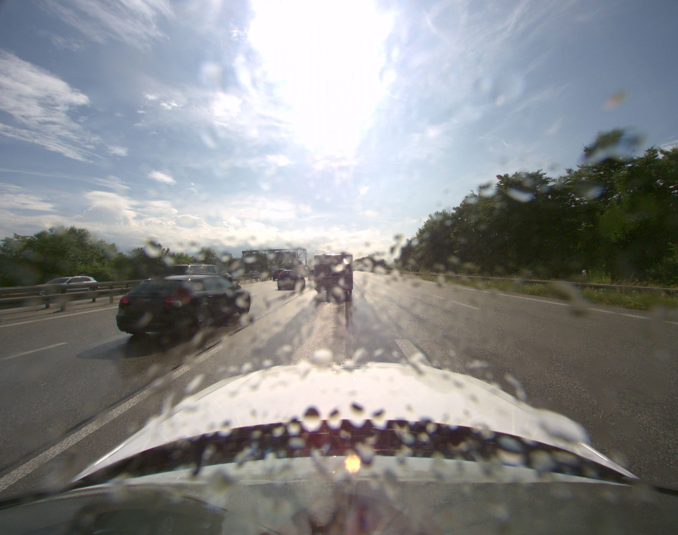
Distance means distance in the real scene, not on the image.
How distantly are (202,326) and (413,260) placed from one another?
162ft

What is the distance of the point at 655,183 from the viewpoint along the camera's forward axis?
56.2ft

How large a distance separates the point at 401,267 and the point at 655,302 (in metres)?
50.4

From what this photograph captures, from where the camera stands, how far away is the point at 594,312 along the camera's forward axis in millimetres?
8243

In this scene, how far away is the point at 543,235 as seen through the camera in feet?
64.4

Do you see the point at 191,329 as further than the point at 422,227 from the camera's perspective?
No

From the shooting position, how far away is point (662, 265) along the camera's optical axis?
11.1 m

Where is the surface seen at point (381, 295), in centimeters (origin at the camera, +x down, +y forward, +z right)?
(161, 1411, 210)

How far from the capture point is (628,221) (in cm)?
1272

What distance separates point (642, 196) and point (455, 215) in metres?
13.9

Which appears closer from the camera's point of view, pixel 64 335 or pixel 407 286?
pixel 64 335

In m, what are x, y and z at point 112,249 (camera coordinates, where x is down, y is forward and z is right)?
(-3.42, 53.00, -48.30)

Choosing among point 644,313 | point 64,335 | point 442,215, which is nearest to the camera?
point 64,335

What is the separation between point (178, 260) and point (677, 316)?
7186 centimetres

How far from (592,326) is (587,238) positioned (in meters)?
14.3

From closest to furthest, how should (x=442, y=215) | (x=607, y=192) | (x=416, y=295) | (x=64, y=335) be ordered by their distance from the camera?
(x=64, y=335)
(x=416, y=295)
(x=607, y=192)
(x=442, y=215)

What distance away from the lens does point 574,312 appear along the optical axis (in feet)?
27.2

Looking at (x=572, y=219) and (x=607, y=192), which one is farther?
(x=572, y=219)

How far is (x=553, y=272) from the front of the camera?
629 inches

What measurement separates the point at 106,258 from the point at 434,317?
62768 millimetres

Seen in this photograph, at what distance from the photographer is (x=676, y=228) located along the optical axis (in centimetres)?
1447

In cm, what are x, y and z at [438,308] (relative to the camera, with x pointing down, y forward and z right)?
(155, 946, 354)

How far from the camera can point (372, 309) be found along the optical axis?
9.24 m
